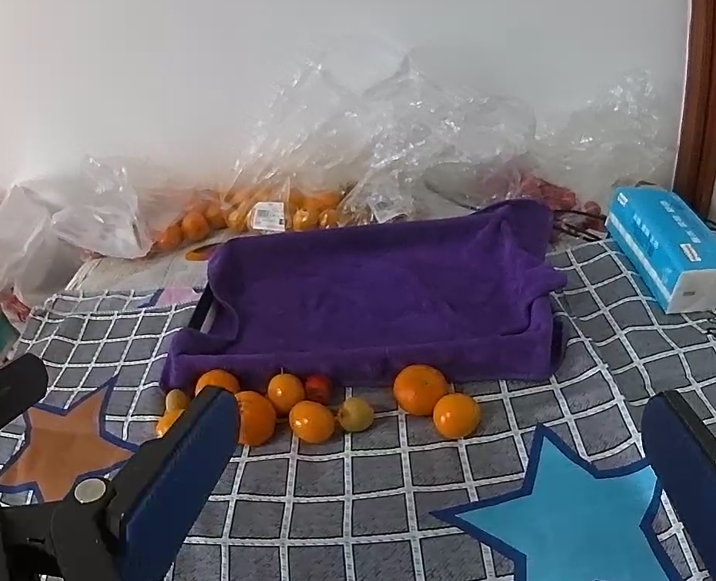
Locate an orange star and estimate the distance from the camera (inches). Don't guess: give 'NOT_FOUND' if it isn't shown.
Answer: (56, 444), 14.5 inches
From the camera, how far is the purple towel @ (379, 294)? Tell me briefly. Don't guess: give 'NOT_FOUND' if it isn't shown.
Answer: The depth of the purple towel @ (379, 294) is 19.0 inches.
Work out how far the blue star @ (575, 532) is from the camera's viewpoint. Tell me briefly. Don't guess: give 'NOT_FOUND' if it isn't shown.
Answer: Relative to the camera, the blue star @ (575, 532) sits at a depth of 9.9 inches.
